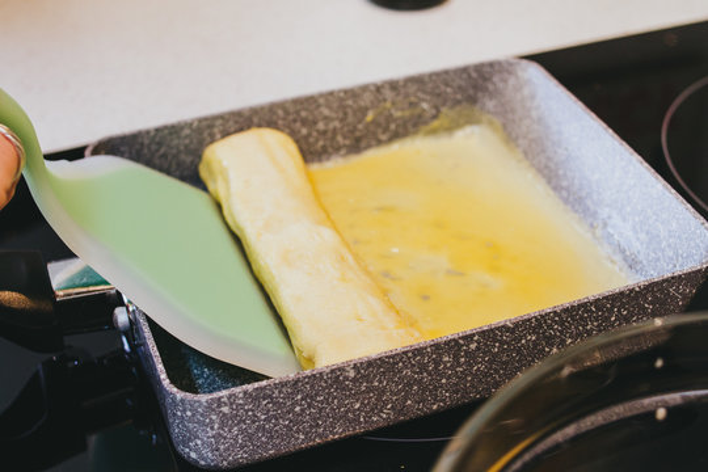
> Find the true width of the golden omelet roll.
4.0 cm
